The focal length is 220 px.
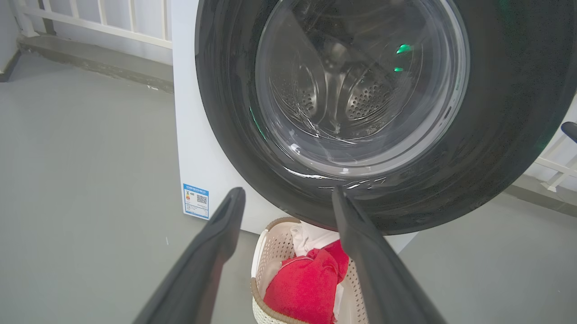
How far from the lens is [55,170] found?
25.66 inches

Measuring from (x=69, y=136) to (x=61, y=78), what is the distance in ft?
1.888

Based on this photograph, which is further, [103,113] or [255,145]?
[103,113]

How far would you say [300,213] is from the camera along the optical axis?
431mm

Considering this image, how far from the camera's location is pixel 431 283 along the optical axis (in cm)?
63.5

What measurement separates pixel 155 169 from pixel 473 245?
121.8cm

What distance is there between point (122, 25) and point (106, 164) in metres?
0.884

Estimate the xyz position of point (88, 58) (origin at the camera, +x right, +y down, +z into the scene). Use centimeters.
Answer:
(-107.7, -53.6, 113.2)

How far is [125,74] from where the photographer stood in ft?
3.815

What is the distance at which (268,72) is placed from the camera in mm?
403

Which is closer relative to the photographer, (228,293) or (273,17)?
(273,17)

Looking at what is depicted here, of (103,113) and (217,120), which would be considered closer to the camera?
(217,120)

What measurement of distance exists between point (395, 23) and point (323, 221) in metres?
0.353

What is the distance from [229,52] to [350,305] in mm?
614

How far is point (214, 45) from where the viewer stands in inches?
13.60

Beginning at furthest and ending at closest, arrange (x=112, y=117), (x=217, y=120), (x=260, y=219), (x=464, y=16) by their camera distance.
1. (x=112, y=117)
2. (x=260, y=219)
3. (x=217, y=120)
4. (x=464, y=16)

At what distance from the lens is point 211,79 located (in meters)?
0.375

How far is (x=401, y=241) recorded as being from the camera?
0.537 m

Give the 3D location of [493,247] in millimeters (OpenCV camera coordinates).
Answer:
(819, 358, 827)

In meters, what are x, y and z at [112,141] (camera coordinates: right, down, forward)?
(-0.670, -0.062, 0.818)

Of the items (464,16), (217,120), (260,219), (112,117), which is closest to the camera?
(464,16)

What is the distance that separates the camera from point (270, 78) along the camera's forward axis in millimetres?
410

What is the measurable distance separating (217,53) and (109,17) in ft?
4.189
